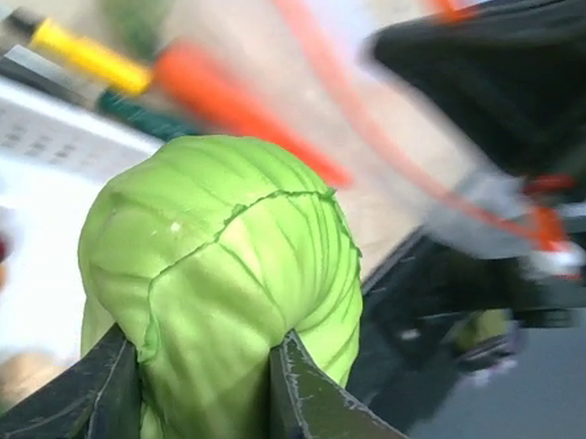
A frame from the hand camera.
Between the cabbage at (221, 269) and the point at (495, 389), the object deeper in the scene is the point at (495, 389).
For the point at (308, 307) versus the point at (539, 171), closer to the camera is the point at (308, 307).
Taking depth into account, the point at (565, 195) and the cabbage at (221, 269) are 160 mm apart.
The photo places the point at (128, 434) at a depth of 111 mm.
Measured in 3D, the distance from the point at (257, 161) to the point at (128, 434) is 65 mm.
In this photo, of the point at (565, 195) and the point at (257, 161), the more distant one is the point at (565, 195).
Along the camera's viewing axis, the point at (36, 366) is 311 mm out.
